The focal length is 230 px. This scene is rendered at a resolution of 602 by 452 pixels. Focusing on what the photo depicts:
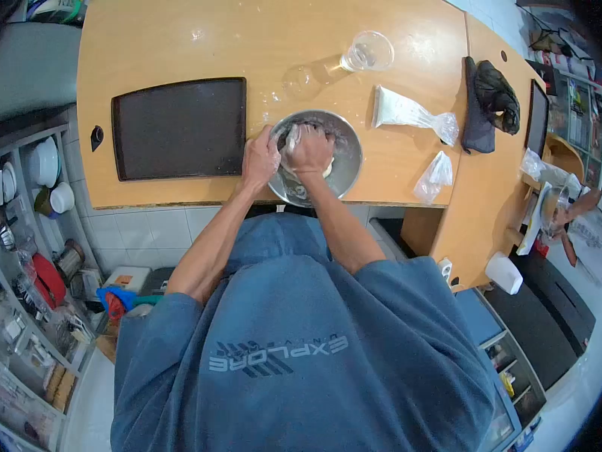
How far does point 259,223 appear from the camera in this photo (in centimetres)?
53.0

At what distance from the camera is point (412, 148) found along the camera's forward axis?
1.891 feet

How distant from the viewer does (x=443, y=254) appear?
2.618ft

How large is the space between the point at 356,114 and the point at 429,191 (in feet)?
1.052

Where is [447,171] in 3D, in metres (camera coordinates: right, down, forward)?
(0.448, -0.163, 0.586)

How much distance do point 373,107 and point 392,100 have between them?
0.059 meters

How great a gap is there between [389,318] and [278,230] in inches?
12.88

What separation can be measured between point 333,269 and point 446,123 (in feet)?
1.648

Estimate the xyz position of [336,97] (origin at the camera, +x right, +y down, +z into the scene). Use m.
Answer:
(0.089, -0.308, 0.491)

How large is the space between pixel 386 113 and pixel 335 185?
227 millimetres

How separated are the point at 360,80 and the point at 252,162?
0.345 meters

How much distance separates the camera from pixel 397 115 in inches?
18.84

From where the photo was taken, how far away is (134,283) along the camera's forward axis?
1.266 meters

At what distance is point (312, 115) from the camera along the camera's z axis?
0.470 m

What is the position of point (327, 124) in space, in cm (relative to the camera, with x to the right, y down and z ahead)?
(6.4, -23.6, 50.0)

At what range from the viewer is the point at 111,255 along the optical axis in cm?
127.7

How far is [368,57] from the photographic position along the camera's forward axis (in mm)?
413

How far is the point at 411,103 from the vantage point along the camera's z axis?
472 mm
